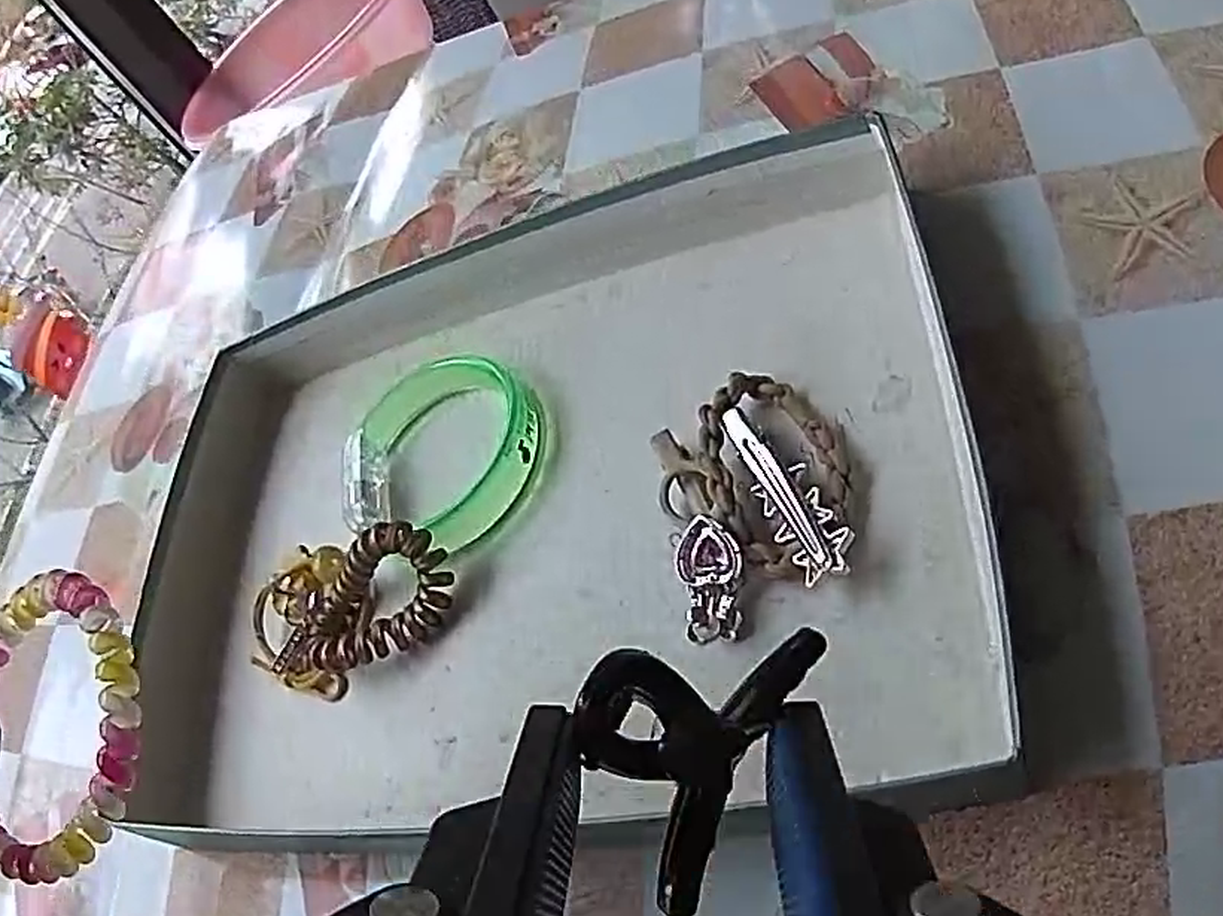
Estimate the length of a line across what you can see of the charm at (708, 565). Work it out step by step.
Physical size ≈ 3.3 cm
Edges: (707, 517), (711, 640)
Size in the image = √((711 - 707)² + (640 - 517)²) = 123 px
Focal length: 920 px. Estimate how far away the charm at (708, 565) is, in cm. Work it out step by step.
Distance = focal length · physical size / size in the image = 920 · 3.3 / 123 = 24.7 cm
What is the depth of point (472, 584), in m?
0.284
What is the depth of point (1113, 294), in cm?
24.6
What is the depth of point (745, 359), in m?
0.286
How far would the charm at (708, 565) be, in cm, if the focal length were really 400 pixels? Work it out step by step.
Distance = focal length · physical size / size in the image = 400 · 3.3 / 123 = 10.7 cm
